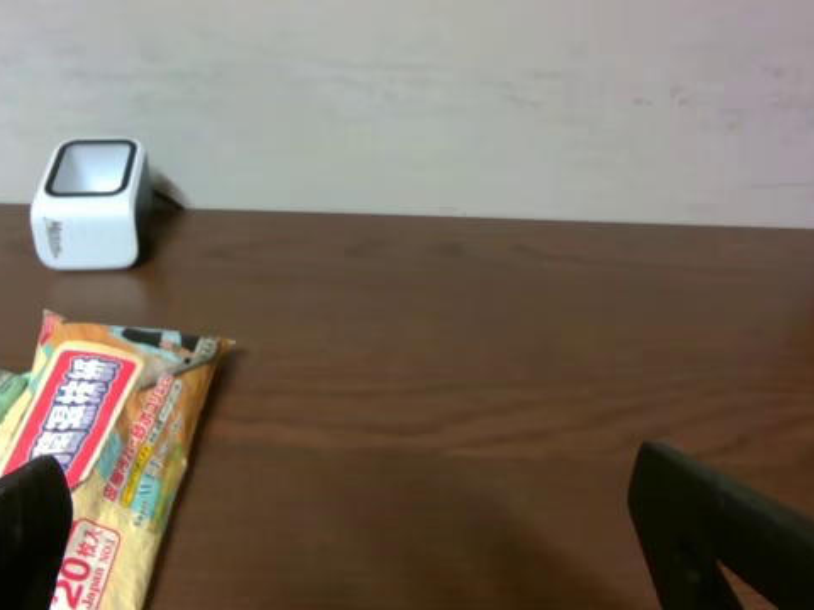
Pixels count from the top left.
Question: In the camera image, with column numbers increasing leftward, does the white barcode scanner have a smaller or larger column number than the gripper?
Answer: Larger.

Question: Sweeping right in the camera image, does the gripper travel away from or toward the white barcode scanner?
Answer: Away from.

